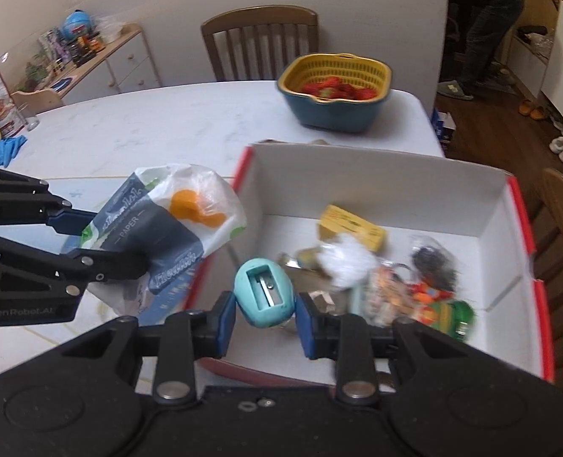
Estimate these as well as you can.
<question>Which one is closer up, the box seen at [435, 183] or the person seen at [481, 22]?</question>
<answer>The box</answer>
<question>In this picture, how far from the camera is the spot at pixel [168, 366]?</question>
<answer>Roughly 2.5 inches</answer>
<question>Give me the depth of the white table seen at [155, 124].</question>
<answer>Roughly 22.6 inches</answer>
<question>Relative to the camera, is the yellow carton seen at [352, 227] farther off than the spot at pixel [284, 283]?</question>
<answer>Yep</answer>
<question>Estimate the true distance between the box seen at [435, 183] and the yellow carton seen at [352, 227].</question>
<answer>Roughly 4.0 inches</answer>
<question>At what distance from the camera does the teal pencil sharpener seen at [265, 290] appear?</question>
<answer>Roughly 5.6 inches</answer>
